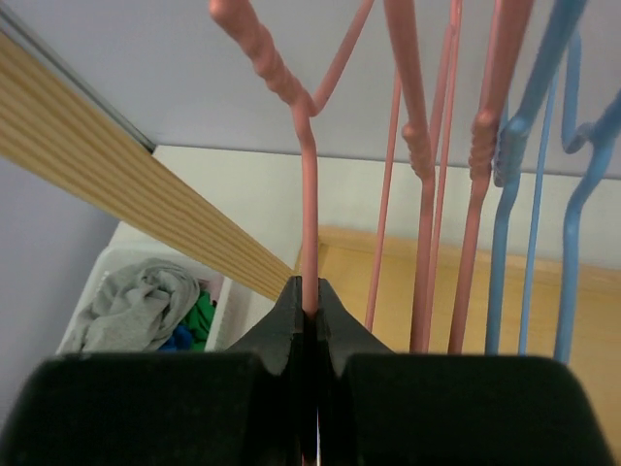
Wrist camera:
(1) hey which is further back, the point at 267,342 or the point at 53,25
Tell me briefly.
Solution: The point at 53,25, by depth.
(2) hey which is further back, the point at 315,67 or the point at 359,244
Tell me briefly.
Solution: The point at 359,244, by depth.
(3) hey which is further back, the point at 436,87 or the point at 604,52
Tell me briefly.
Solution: The point at 436,87, by depth.
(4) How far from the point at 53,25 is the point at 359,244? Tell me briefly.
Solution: roughly 58.0 centimetres
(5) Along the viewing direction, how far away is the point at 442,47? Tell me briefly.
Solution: Roughly 42.6 centimetres from the viewpoint.
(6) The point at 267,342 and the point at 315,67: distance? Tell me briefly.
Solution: The distance is about 49.8 centimetres.
